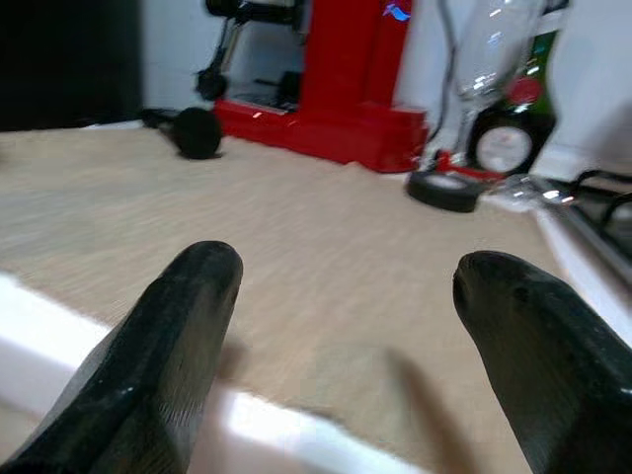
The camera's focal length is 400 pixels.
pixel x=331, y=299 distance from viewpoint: 184 mm
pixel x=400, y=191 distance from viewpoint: 383 mm
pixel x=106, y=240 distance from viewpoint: 200 mm
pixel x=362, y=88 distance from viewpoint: 427 mm
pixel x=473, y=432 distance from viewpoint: 127 mm
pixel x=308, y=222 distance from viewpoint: 269 mm
